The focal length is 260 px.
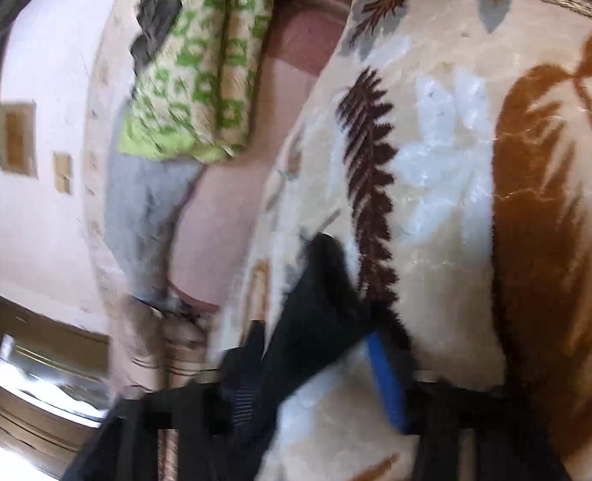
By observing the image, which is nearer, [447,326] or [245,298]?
[447,326]

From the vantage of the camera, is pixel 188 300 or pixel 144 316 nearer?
pixel 144 316

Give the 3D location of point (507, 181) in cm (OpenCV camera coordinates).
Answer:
(8.1, -2.5, 7.6)

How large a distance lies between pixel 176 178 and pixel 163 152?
0.087 metres

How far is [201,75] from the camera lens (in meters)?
0.284

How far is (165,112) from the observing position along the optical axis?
1.034ft

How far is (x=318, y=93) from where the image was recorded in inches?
12.02

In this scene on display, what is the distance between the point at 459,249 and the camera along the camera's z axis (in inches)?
3.69

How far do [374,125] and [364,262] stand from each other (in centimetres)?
10.0

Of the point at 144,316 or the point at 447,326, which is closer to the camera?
the point at 447,326

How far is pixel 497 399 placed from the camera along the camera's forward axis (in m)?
0.054

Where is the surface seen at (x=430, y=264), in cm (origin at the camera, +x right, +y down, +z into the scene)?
(6.0, 1.0, 10.7)

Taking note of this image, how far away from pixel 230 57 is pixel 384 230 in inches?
13.02

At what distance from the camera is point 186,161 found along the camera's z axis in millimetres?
439

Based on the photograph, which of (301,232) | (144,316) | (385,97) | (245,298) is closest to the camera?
(385,97)

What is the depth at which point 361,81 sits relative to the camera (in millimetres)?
203

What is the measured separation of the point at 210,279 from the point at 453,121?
0.630 m

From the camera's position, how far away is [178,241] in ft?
1.915

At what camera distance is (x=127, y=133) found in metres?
0.453

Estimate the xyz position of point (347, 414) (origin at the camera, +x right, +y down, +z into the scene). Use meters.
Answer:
(0.026, 0.094, 0.118)

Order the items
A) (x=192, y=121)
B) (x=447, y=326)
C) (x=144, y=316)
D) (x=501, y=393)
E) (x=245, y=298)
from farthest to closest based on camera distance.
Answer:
1. (x=144, y=316)
2. (x=245, y=298)
3. (x=192, y=121)
4. (x=447, y=326)
5. (x=501, y=393)

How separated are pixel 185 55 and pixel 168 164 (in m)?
0.226

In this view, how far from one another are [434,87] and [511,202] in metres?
0.091
